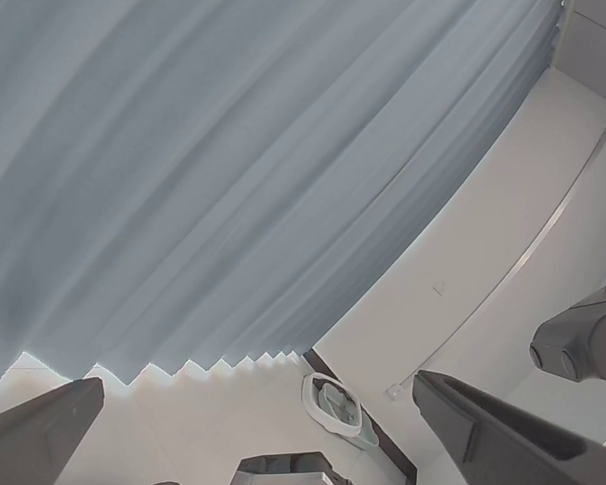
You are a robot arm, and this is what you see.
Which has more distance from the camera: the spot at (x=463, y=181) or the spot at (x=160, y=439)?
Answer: The spot at (x=463, y=181)
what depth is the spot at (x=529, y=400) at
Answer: 150.9 cm
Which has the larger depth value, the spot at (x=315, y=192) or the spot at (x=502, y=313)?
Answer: The spot at (x=502, y=313)
